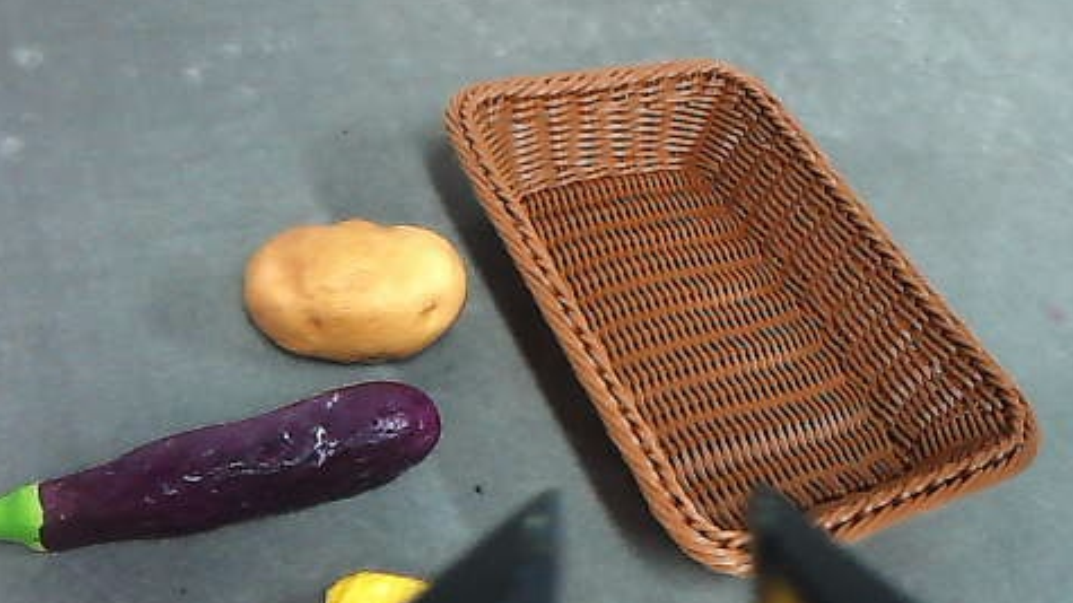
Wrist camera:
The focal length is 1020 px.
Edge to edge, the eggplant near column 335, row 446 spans 3.6 centimeters.
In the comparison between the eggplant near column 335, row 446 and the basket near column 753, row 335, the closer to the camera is the eggplant.
